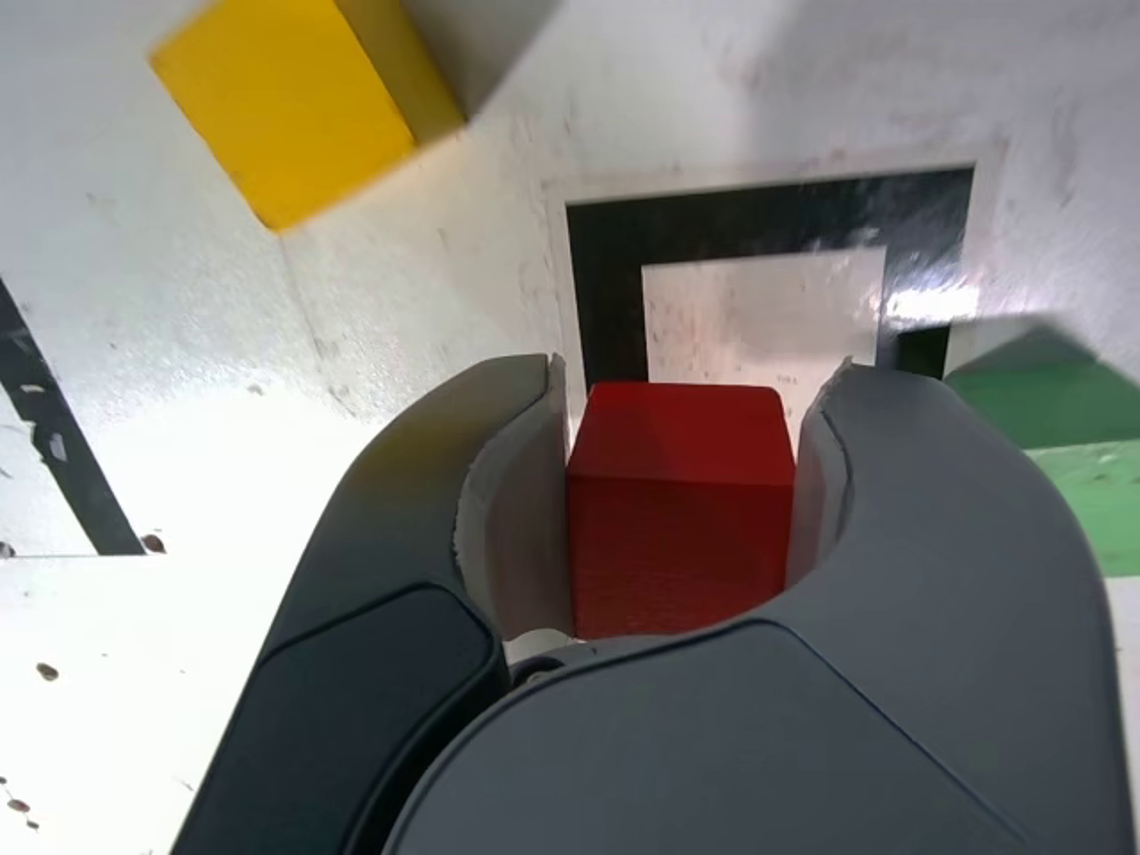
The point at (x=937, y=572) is 0.13 m above the tabletop.
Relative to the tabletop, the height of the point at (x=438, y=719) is 0.14 m.
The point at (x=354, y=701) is 0.14 m above the tabletop.
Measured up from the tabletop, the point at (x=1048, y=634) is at 0.13 m.
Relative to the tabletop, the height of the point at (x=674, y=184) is 0.00 m.
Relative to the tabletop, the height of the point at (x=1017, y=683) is 0.14 m.
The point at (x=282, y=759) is 0.15 m above the tabletop.
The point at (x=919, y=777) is 0.15 m above the tabletop.
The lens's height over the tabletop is 0.18 m.
